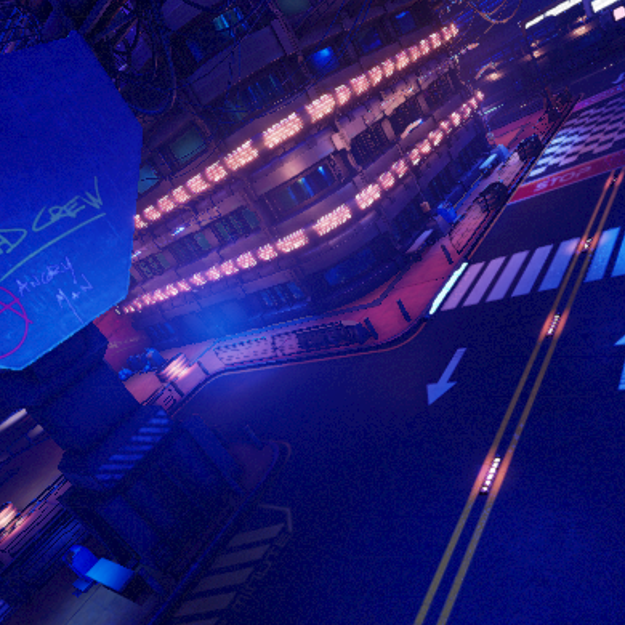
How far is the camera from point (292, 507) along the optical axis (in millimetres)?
15011

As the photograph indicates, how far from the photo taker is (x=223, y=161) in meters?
25.3

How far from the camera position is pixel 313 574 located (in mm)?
12217

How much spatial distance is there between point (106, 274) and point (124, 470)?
627 centimetres

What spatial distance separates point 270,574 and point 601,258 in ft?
49.4

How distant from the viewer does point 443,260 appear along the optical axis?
25513mm

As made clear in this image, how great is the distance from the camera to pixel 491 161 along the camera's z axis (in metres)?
34.8

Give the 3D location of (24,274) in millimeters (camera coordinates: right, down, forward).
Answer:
(-6611, -827, 12300)

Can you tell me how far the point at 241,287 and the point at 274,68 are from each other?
39.8ft

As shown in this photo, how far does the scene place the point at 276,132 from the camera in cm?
2400

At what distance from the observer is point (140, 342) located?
1662 inches

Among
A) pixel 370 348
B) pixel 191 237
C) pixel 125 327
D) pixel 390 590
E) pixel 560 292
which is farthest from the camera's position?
pixel 125 327

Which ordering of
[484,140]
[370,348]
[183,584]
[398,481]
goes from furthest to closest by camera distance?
[484,140]
[370,348]
[183,584]
[398,481]

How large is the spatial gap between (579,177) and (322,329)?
50.9 ft

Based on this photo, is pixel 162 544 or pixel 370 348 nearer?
pixel 162 544

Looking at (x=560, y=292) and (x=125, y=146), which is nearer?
(x=125, y=146)

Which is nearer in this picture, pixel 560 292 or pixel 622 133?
pixel 560 292

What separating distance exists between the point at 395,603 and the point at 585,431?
5786mm

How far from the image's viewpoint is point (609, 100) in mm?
35750

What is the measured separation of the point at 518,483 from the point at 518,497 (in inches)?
16.6

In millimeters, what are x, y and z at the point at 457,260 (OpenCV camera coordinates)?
(7015, -2443, 24465)

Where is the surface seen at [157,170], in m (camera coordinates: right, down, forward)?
(-8.70, -7.95, 30.14)

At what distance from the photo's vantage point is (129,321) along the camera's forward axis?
138 feet
